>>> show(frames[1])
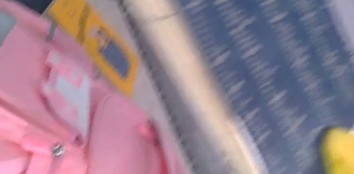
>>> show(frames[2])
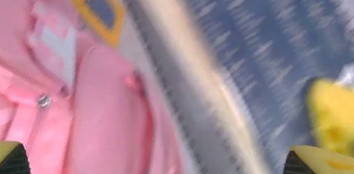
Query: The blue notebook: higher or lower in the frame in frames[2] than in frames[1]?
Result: Higher.
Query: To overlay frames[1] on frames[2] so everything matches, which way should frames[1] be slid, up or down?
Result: Up.
